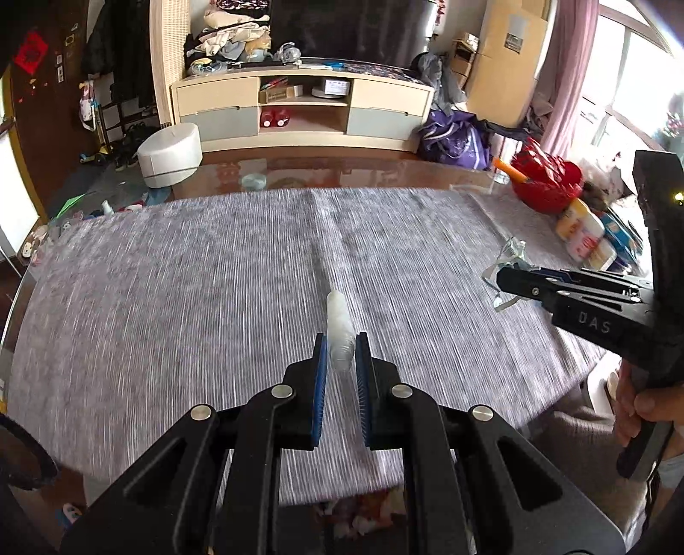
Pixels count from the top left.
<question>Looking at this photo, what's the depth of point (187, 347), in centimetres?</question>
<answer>21</answer>
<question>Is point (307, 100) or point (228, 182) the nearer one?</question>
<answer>point (228, 182)</answer>
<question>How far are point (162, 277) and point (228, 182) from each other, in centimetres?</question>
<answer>22</answer>
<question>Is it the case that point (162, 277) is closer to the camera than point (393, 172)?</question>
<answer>Yes.</answer>
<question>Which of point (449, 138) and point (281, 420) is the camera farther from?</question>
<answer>point (449, 138)</answer>
